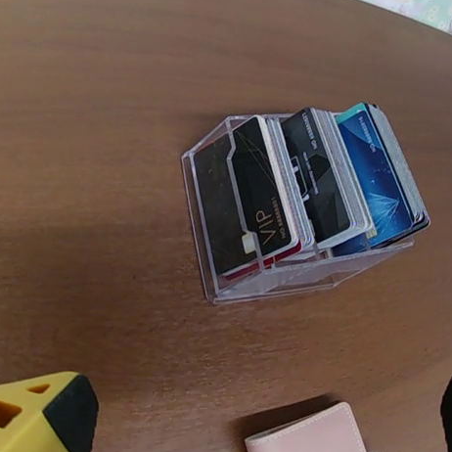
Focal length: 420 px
Operator: Do your fingertips sit left of the card holder at column 308, row 448? (yes/no)
Robot: Yes.
Operator: Which way do you shift the gripper sideways to widen the gap between it and the credit cards at column 317, row 180?
Robot: Left.
Operator: Down or up in the picture: which way must the card holder at column 308, row 448 go to end up at the credit cards at column 317, row 180?
Robot: Up.
Operator: i'm wondering: would 100 millimeters forward leave the fingertips short of the card holder at column 308, row 448? (yes/no)
Robot: No.
